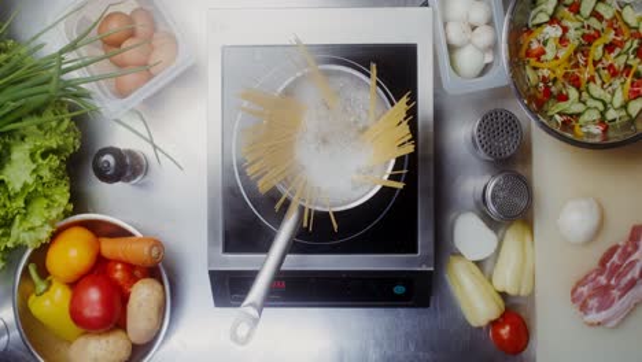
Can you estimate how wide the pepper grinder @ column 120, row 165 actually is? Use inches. 1.8
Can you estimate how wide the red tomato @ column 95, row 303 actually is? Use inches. 3.0
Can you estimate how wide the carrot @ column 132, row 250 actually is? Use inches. 1.4
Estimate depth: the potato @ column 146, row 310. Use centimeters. 132.6
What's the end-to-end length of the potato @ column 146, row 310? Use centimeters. 8.9
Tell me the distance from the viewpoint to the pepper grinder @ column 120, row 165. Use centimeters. 135.9
